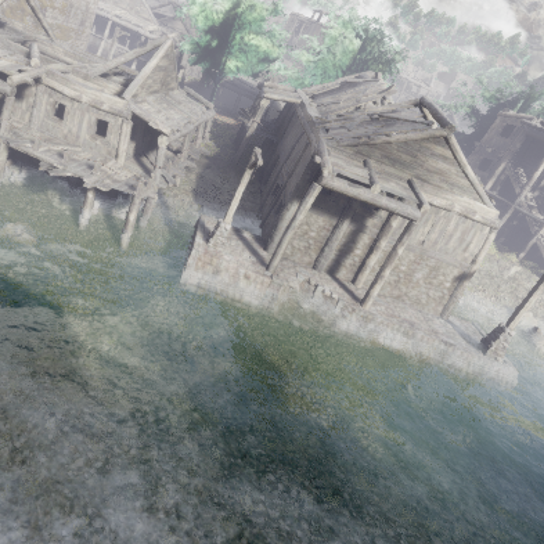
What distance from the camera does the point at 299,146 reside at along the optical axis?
23438 millimetres

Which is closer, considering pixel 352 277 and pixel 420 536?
pixel 420 536

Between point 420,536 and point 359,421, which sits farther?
point 359,421

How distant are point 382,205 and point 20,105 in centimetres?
1798

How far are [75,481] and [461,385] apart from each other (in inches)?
658

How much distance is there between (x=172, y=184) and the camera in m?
21.7

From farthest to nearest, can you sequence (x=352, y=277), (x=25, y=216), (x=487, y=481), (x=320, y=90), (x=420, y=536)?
(x=320, y=90)
(x=352, y=277)
(x=25, y=216)
(x=487, y=481)
(x=420, y=536)

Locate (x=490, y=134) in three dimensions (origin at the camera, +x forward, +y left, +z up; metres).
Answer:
(35.11, -16.49, 10.74)

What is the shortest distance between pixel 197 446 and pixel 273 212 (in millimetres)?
12907

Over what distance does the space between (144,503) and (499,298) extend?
25742 mm

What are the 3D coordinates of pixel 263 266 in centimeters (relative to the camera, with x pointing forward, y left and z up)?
(2034, 48, 38)

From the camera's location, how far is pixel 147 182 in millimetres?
20642

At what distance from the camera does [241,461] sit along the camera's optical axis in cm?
1291

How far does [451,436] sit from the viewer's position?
714 inches

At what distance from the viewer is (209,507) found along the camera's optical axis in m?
11.3

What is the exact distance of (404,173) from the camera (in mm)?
20776

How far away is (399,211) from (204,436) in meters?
11.8

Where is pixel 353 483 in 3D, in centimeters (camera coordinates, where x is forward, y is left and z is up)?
(1405, -217, -584)

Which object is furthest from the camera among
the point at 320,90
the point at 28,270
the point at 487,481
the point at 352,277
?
the point at 320,90

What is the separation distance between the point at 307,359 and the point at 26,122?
17.4 m

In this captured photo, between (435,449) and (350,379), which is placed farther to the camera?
(350,379)

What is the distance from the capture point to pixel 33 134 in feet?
64.7

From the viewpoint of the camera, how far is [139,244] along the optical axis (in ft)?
66.2
